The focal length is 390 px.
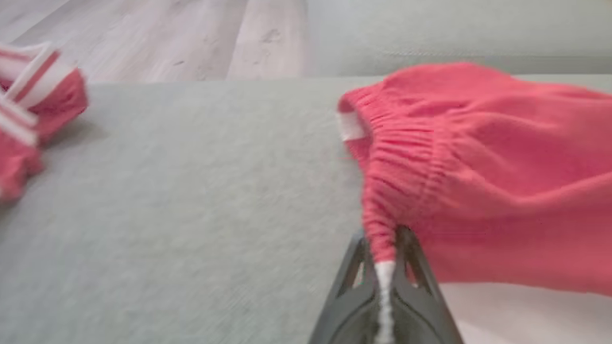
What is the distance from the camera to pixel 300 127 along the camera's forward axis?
25.8 centimetres

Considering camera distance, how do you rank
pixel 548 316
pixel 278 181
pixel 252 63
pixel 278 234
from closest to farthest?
pixel 548 316
pixel 278 234
pixel 278 181
pixel 252 63

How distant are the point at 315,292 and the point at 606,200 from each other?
11.9 cm

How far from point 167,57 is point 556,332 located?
1.393 metres

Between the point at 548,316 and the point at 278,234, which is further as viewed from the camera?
the point at 278,234

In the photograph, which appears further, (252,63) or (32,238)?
(252,63)

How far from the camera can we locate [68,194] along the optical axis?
0.219m

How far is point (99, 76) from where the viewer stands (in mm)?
1242

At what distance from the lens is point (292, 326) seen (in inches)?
5.70

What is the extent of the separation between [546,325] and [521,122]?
80 mm

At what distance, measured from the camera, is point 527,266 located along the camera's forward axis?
129mm

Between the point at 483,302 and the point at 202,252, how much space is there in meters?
0.120

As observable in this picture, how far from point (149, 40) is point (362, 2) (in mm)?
1064

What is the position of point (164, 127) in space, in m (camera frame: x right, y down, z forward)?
(-0.088, -0.028, 0.271)

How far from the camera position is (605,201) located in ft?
0.421

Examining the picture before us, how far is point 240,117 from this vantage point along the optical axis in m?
0.275

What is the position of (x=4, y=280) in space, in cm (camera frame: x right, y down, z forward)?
(-12.3, 4.5, 17.7)

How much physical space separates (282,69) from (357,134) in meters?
1.096

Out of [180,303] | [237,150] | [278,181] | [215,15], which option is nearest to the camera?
[180,303]

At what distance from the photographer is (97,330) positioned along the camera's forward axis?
153 mm

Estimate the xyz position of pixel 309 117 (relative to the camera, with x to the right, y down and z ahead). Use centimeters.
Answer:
(0.3, -3.7, 27.1)

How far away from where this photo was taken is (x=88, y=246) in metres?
0.187
